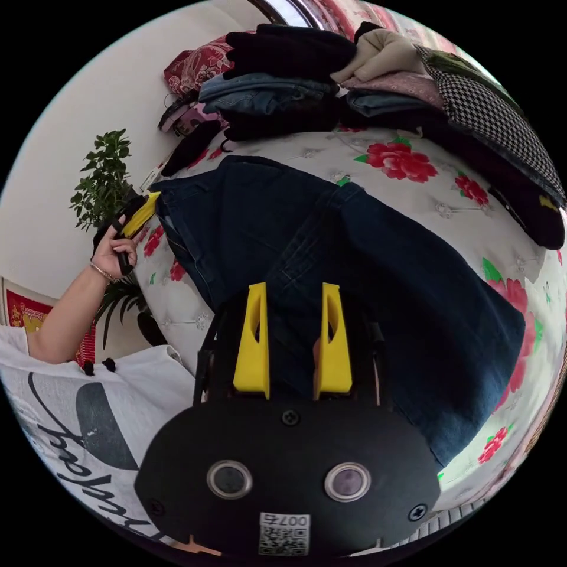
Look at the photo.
the surface at (172, 346) camera range (centimetres) = 29.9
the surface at (173, 322)/the surface at (241, 378) farther from lens = surface at (173, 322)
farther object (the surface at (181, 287) | the surface at (410, 184)) = surface at (181, 287)
sensor-to-surface at (410, 191) distance (centimetres) = 21.2
